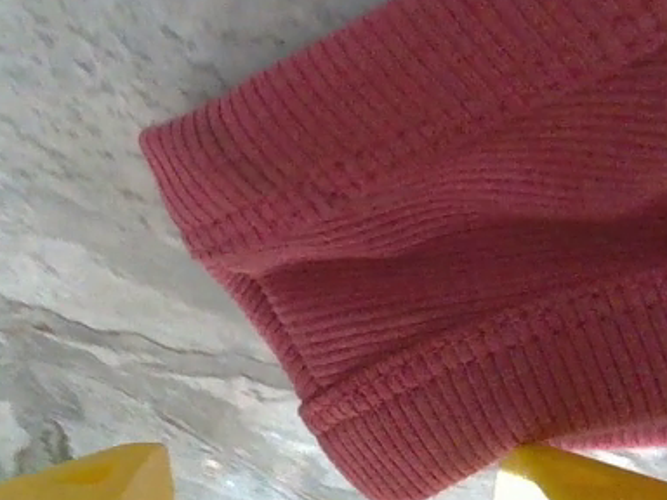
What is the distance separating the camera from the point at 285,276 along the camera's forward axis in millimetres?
100

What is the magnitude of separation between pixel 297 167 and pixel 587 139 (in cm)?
3.5

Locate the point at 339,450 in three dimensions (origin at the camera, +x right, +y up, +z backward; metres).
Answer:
(0.001, -0.031, -0.106)

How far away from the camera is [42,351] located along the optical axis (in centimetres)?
14.0

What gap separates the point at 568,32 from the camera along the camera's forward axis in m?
0.072

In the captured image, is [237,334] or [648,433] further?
[237,334]

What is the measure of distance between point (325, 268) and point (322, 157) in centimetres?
2.0

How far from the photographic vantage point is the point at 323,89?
3.23 inches

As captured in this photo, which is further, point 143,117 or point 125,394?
point 125,394

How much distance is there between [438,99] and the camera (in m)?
0.079

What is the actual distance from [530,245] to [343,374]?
33 millimetres

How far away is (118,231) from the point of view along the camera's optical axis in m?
0.112

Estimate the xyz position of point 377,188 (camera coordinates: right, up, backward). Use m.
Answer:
(0.006, 0.008, -0.085)

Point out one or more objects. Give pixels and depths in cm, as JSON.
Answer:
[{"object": "strap", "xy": [402, 450], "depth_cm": 10.2}]

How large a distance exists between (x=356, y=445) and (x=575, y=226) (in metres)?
0.045

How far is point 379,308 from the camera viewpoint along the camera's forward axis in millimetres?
98

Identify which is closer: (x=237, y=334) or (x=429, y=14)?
(x=429, y=14)

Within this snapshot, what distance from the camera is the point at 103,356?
137 millimetres
